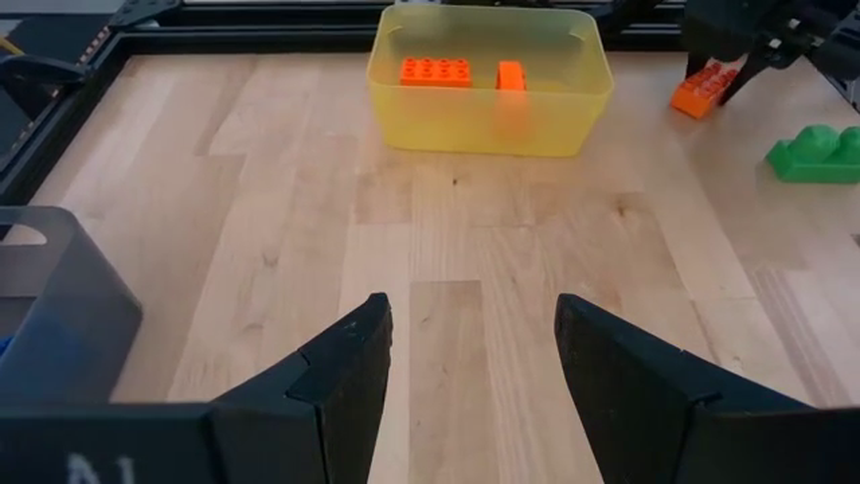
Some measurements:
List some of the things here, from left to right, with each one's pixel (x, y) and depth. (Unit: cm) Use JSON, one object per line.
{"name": "gray plastic bin", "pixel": [71, 321], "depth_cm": 21.5}
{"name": "yellow plastic bin", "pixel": [570, 85], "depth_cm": 39.9}
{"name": "green toy brick", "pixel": [819, 153], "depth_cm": 33.5}

